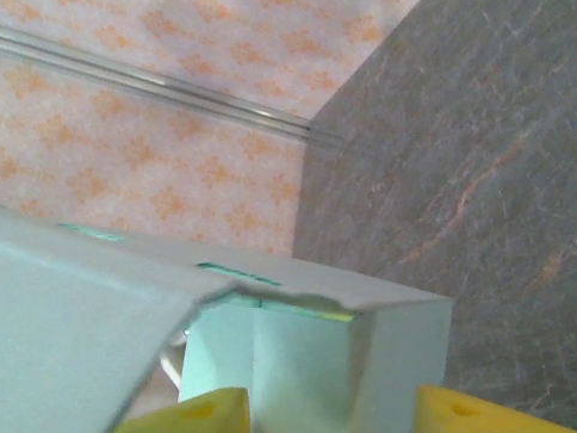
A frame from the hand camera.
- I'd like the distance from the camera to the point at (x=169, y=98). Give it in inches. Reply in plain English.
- The point at (x=169, y=98) is at a depth of 32.1 inches.
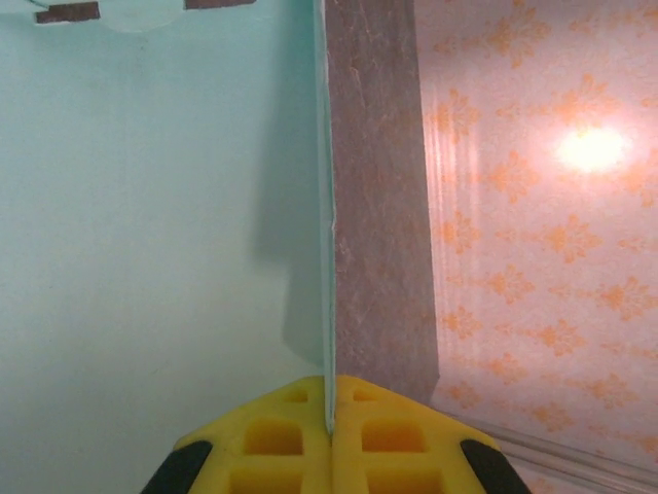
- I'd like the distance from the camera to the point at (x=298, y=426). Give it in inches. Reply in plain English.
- The point at (x=298, y=426) is at a depth of 2.8 inches.
